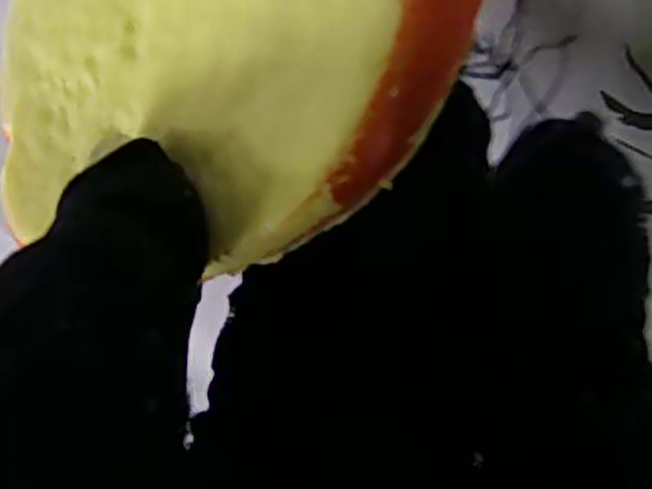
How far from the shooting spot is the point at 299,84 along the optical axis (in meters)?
0.101

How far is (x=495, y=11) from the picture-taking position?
0.766 meters

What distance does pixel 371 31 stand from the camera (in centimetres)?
9.2

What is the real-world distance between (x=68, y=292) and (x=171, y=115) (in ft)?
0.147

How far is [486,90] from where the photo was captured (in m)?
0.757

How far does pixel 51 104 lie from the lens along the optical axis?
5.94 inches

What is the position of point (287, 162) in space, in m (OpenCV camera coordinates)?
(-0.006, -0.012, 0.103)

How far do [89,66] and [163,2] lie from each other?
0.027 metres

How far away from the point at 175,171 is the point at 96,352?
4.0 cm

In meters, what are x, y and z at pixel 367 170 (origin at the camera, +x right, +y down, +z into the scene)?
(0.005, -0.010, 0.097)

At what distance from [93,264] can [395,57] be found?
1.81 inches

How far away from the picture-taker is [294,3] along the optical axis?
0.336ft

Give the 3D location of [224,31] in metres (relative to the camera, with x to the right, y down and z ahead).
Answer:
(-0.016, -0.034, 0.113)

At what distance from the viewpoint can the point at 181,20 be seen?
0.399ft

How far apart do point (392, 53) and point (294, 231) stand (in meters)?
0.028

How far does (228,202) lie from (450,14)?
43mm

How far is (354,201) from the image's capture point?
0.325ft

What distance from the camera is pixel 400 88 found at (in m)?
0.092
